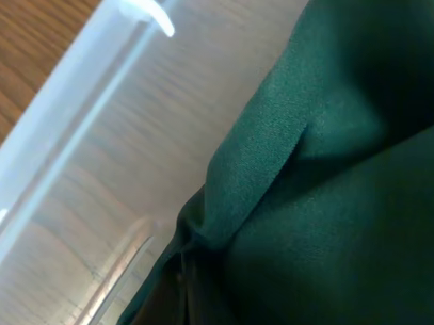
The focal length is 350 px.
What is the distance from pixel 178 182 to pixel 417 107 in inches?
4.50

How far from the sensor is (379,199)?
0.16 metres

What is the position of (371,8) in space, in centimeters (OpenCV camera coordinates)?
(6.8, -6.8, 15.7)

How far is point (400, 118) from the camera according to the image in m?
0.16

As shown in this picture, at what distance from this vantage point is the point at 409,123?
0.16m

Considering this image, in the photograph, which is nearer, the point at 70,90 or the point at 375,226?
the point at 375,226

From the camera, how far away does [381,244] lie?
0.518 ft

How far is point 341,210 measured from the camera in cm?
15.8

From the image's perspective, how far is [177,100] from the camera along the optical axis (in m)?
0.17

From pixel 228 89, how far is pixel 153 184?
0.198 feet

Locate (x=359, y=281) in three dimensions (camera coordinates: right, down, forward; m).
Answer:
(0.062, 0.052, 0.158)

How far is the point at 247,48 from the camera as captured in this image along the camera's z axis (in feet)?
0.57

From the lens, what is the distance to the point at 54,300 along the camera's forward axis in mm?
165

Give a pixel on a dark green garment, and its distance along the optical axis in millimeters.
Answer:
(359, 177), 159 millimeters

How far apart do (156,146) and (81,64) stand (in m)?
0.06

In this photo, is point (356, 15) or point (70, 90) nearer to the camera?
point (356, 15)

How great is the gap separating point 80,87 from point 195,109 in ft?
0.21
